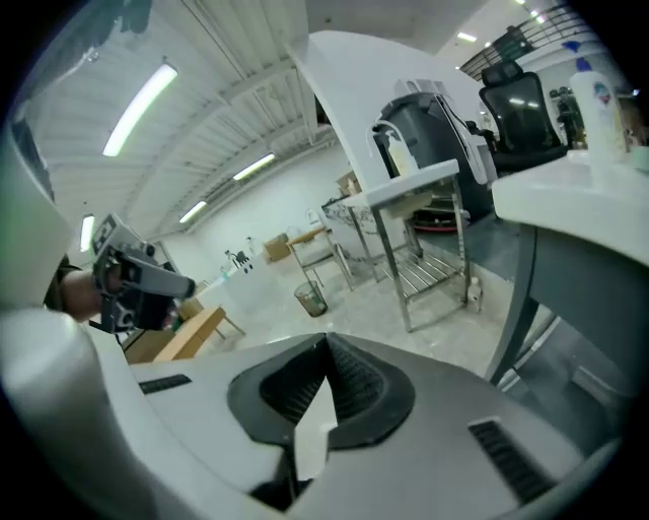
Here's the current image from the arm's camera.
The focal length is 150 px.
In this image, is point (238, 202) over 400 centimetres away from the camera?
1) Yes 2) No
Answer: 1)
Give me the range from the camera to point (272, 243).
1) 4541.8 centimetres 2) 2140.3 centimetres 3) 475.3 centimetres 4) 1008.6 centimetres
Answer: 3)
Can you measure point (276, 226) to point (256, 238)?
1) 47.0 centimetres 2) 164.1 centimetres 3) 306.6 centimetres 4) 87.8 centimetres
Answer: 4)
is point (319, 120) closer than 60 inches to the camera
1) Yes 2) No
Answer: 2)
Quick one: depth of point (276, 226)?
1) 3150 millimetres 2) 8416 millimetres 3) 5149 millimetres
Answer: 3)
